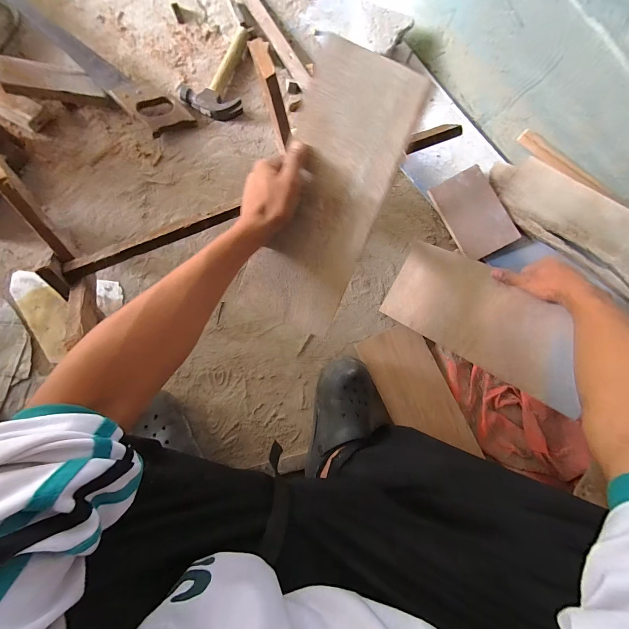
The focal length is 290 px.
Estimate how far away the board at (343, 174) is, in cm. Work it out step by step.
Opposite edges: (381, 54), (267, 313)
True size ≈ 37.8 cm
Apparent size = √((381 − 267)² + (313 − 54)²) = 283 px
Distance from the camera = focal length × true size / apparent size = 290 × 37.8 / 283 = 38.7 cm
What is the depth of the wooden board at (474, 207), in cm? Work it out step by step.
Opposite edges: (451, 177), (495, 252)
True size ≈ 20.3 cm
Apparent size = √((495 − 451)² + (252 − 177)²) = 87 px
Distance from the camera = focal length × true size / apparent size = 290 × 20.3 / 87 = 67.7 cm
